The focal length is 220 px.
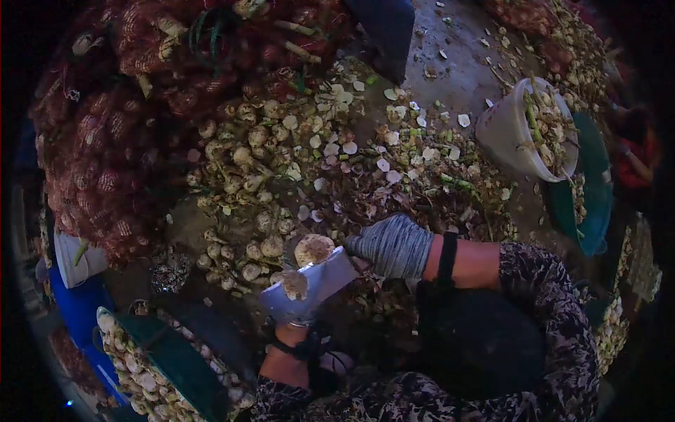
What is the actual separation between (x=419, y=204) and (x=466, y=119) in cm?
32.2

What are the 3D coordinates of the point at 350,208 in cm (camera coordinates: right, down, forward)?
(2.8, -1.7, 53.7)

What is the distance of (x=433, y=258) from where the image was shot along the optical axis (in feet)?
0.92

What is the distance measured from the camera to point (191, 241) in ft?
2.05

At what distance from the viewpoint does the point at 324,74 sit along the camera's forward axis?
51.8 centimetres

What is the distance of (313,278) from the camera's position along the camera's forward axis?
0.28 metres

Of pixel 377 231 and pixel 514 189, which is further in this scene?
pixel 514 189

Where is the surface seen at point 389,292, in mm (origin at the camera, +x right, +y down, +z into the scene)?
(143, 219, 572)

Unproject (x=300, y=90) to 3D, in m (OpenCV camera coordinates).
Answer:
(-0.093, -0.304, 0.458)

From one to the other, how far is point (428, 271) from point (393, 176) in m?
0.30

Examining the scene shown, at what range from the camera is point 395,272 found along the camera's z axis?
292 mm

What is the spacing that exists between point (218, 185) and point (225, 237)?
0.17m

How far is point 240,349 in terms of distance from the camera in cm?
68.0

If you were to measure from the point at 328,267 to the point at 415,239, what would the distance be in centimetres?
12.8

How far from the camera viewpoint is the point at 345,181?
561 millimetres

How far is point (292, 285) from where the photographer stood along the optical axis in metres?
0.26

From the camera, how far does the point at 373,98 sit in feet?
1.78

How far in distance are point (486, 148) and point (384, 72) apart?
0.36m

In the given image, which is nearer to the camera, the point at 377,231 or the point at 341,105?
the point at 377,231

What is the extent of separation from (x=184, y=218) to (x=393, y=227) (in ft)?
2.30
